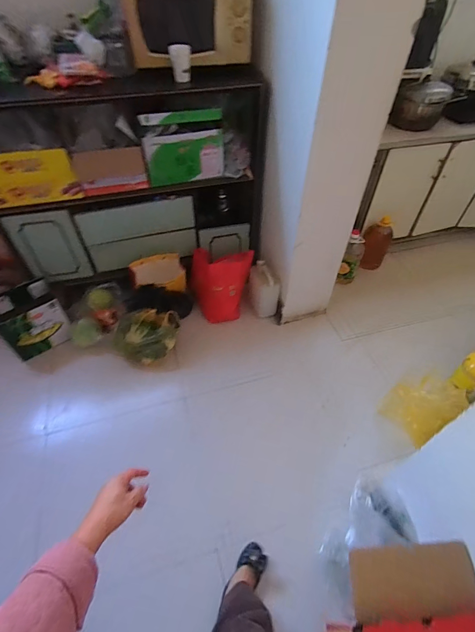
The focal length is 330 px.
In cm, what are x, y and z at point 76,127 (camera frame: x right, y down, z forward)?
(-59.5, -69.6, 121.1)

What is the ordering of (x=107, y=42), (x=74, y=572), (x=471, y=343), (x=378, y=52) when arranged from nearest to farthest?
(x=74, y=572) < (x=378, y=52) < (x=107, y=42) < (x=471, y=343)

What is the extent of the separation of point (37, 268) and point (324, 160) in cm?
129.6

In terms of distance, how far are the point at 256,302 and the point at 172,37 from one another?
1103mm

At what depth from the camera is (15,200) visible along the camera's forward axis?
48.40 inches

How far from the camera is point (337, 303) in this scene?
1852 millimetres

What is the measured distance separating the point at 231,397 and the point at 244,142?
3.771ft

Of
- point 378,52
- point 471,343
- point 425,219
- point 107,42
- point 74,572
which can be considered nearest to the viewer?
point 74,572

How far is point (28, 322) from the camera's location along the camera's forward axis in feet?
4.636

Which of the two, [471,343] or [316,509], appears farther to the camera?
[471,343]

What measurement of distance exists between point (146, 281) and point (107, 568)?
112.4cm

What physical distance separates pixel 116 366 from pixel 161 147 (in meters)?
0.975

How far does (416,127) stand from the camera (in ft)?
5.229

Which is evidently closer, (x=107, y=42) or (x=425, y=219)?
(x=107, y=42)

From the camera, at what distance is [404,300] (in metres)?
1.815

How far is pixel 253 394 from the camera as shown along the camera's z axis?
4.830ft

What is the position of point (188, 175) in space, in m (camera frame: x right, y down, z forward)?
(-0.209, -0.603, 1.410)

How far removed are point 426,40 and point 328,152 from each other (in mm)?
927

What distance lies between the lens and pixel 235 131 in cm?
146.6

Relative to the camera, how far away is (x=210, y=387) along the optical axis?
4.804 ft

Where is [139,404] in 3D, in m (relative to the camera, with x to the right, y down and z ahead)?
(-0.426, 0.386, 1.425)

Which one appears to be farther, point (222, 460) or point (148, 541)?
point (222, 460)

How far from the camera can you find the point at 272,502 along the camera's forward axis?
1263 millimetres
